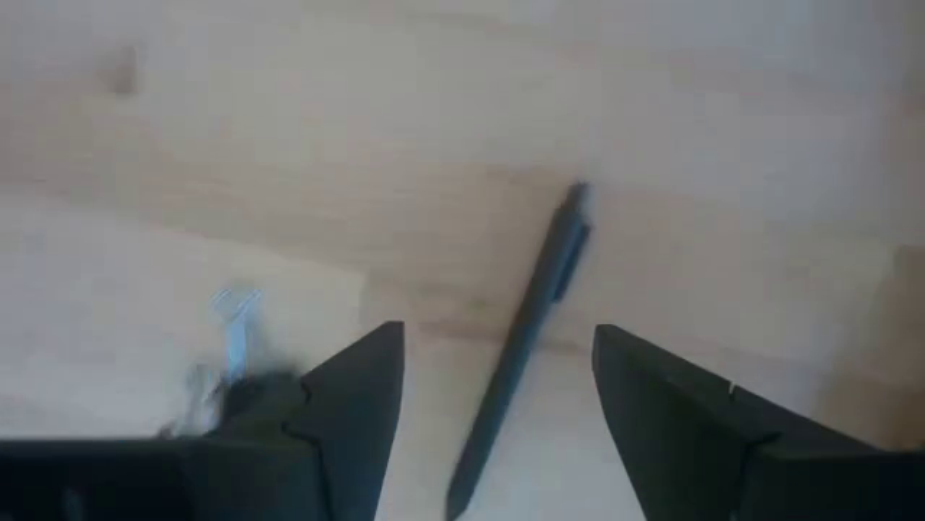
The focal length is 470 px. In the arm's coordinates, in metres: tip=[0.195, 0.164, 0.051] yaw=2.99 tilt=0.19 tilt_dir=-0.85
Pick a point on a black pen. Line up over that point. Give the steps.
Black pen: pixel (523, 340)
Going straight down, the gripper lands at: (516, 269)
Gap right in the picture ≈ 0.003 m
Gap up in the picture ≈ -0.028 m
Picture right, in the arm's axes = (cos(yaw), sin(yaw)) = (cos(2.99), sin(2.99)) = (-0.989, 0.151)
Picture up, in the arm's axes = (-sin(yaw), cos(yaw)) = (-0.151, -0.989)
Move = gap right × picture right + gap up × picture up = 0.003 × (-0.989, 0.151) + (-0.028) × (-0.151, -0.989) = (0.001, 0.028) m
Goal = tip + move = (0.195, 0.164) + (0.001, 0.028) = (0.196, 0.192) m
Length of the move = √(0.001² + 0.028²) = 0.028 m
Lined up already (within 0.02 m)? 0.028 ≥ 0.02, so no
